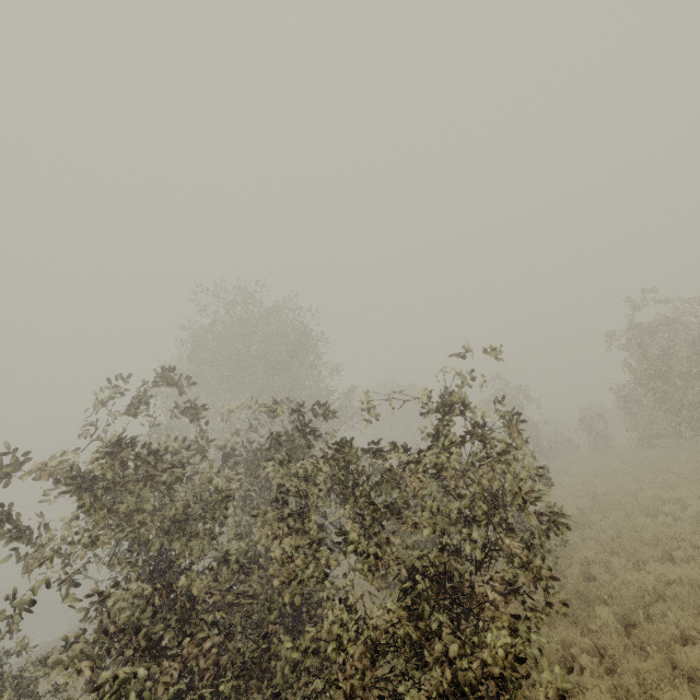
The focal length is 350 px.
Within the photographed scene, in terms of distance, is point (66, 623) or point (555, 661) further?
point (66, 623)

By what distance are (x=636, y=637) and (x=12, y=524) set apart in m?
11.2

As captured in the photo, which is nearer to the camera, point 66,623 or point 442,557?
point 442,557

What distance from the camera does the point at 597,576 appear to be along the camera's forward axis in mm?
9047

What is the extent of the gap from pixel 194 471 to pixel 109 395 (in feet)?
8.34

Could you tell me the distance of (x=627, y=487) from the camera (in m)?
14.2

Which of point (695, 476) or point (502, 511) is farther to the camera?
point (695, 476)

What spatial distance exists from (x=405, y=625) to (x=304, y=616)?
165 inches

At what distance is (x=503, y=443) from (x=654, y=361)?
49.5 ft

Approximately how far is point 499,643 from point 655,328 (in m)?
17.3

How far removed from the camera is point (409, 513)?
512cm

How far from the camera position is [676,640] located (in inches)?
246

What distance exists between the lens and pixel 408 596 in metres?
4.94

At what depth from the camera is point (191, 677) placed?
20.0 feet

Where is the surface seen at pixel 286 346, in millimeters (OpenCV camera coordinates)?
(-3693, -221, 20203)

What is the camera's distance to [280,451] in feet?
29.7

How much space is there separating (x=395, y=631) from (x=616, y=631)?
5.05 meters

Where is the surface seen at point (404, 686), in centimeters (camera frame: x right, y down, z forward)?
(64, 396, 412)

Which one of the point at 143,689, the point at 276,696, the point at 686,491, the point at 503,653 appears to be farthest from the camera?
the point at 686,491

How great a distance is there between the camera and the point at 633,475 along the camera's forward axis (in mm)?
15797

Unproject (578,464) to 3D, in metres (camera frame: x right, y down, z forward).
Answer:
(14.82, 7.43, 22.75)

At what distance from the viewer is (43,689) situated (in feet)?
57.0

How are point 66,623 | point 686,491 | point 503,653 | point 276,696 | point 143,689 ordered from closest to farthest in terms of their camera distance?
point 503,653, point 143,689, point 276,696, point 686,491, point 66,623
